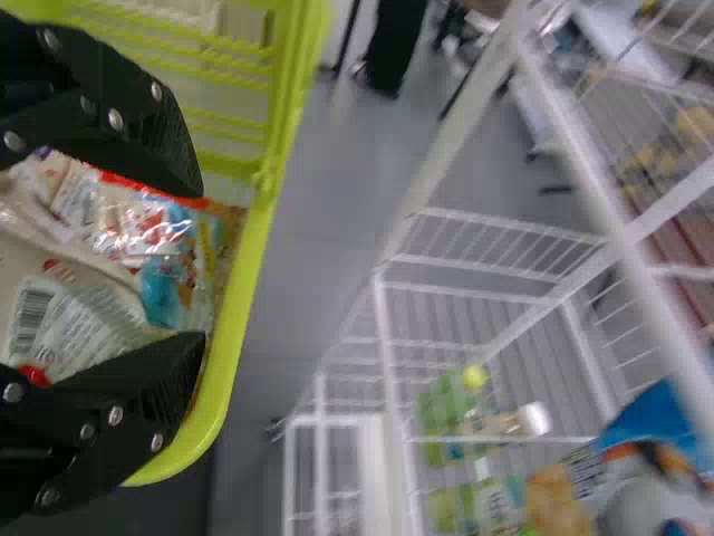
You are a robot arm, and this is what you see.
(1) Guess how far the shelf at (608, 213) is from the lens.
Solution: ~185 millimetres
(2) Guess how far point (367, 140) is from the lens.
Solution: ~1744 millimetres
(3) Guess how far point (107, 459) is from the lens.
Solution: ~120 millimetres
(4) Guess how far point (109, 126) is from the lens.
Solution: ~112 millimetres
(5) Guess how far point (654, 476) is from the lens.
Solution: ~298 millimetres
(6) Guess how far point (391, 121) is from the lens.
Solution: ~1858 millimetres
